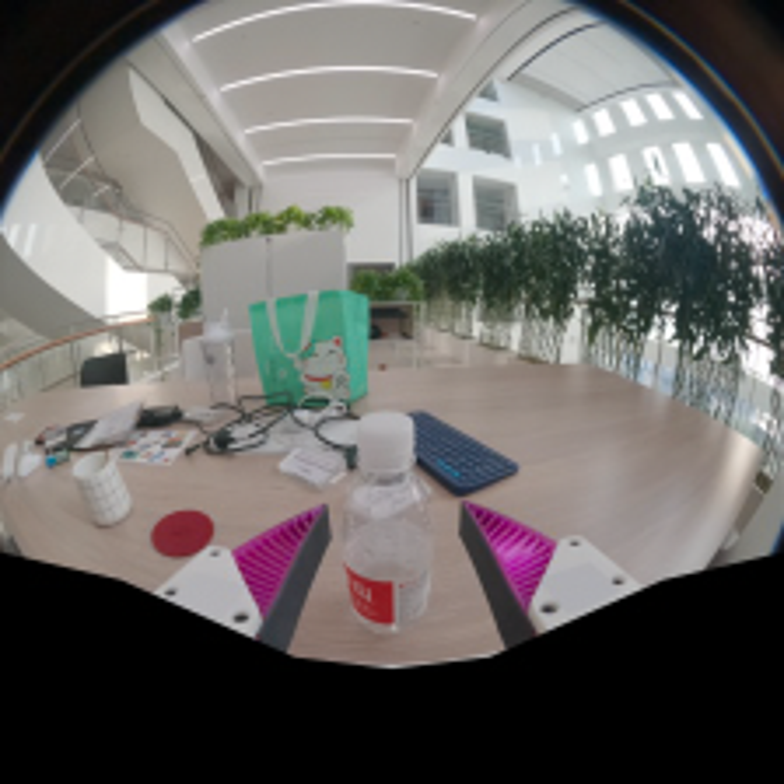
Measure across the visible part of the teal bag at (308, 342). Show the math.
True size: about 21.8 cm
Edges: (308, 292), (308, 393)
Size in the image = 393 - 292 = 101 px
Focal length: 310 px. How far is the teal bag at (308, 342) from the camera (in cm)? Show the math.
Depth = focal length * true size / size in the image = 310 * 21.8 / 101 = 66.9 cm
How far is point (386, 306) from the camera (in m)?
2.97
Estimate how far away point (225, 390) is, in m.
0.63
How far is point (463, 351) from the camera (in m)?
4.18
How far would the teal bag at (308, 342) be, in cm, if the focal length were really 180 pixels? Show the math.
Depth = focal length * true size / size in the image = 180 * 21.8 / 101 = 38.9 cm
